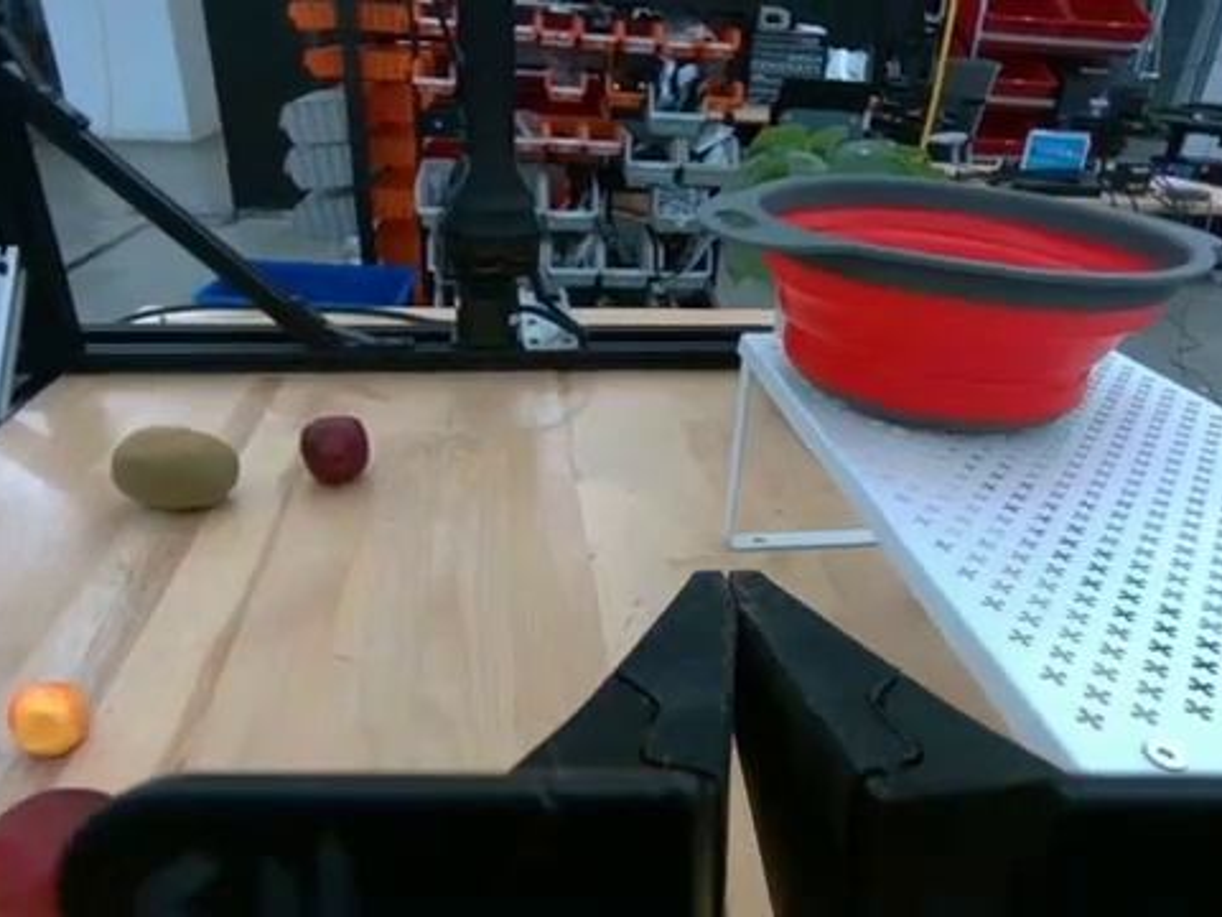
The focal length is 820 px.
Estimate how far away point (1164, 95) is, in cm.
500.3
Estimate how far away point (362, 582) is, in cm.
46.4
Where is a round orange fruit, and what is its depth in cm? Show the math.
Pixel: (47, 714)
Endpoints: (48, 683), (48, 755)
Apparent span = 755 − 683 = 72 px
Actual span ≈ 2.9 cm
Depth = focal length × actual span / apparent span = 820 × 2.9 / 72 = 33.0 cm
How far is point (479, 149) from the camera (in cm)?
67.4
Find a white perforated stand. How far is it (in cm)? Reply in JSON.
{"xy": [1179, 589], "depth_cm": 26.1}
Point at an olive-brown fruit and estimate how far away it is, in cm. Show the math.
Pixel: (171, 459)
Endpoints: (174, 429), (174, 510)
Apparent span = 510 − 429 = 81 px
Actual span ≈ 5.1 cm
Depth = focal length × actual span / apparent span = 820 × 5.1 / 81 = 51.6 cm
